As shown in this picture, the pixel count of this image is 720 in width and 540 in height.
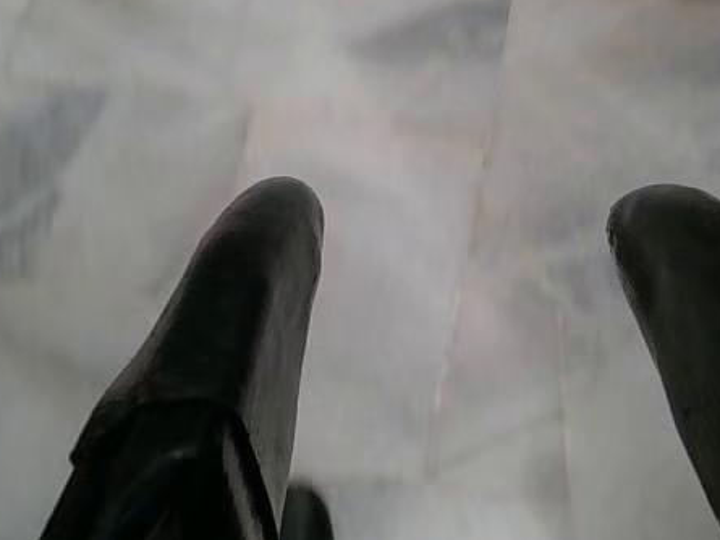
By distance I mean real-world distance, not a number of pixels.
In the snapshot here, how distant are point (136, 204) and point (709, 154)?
0.660 metres

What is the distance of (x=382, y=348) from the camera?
0.675m

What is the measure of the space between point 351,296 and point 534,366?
7.89 inches

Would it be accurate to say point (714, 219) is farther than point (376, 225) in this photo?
No

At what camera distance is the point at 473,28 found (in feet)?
2.533

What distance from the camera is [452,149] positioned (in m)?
0.731

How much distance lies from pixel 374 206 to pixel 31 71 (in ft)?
1.509

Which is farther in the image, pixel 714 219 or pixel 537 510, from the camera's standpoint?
pixel 537 510

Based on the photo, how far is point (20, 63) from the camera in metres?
0.793

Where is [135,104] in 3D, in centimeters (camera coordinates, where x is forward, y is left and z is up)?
(77.0, 26.8, 19.8)

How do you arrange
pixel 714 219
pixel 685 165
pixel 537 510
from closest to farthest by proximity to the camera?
pixel 714 219, pixel 537 510, pixel 685 165

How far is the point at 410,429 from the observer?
654 millimetres

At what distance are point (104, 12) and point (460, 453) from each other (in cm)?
67.1

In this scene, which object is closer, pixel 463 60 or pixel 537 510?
pixel 537 510

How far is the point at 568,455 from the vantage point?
2.114ft

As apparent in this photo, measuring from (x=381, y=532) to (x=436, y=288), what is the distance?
246 mm

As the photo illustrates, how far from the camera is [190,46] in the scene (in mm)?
784

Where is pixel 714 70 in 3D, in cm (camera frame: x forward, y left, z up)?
(77.2, -42.8, 24.1)

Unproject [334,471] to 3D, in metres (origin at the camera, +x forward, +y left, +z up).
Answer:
(0.645, 0.025, -0.197)

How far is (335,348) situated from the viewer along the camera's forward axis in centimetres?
67.6

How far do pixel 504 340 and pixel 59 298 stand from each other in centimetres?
47.4

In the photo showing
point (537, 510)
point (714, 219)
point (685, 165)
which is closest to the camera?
point (714, 219)

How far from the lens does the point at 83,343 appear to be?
27.01 inches
